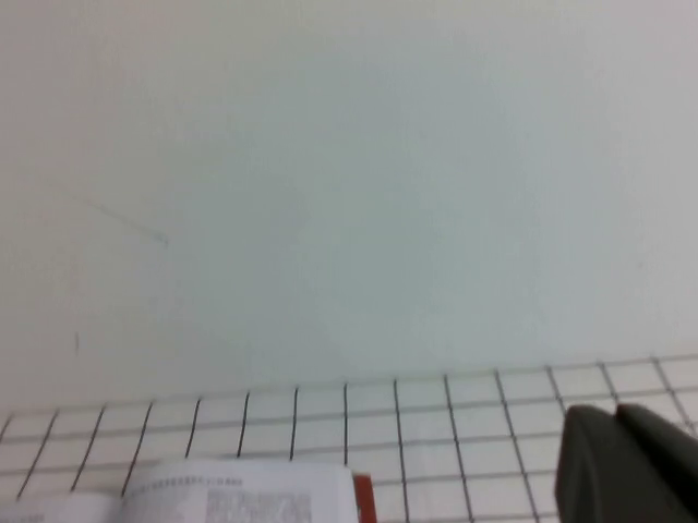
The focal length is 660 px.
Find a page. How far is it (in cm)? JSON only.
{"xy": [233, 490], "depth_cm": 55.7}
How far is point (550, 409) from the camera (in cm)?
59.7
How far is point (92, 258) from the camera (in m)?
0.548
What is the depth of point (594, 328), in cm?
61.0
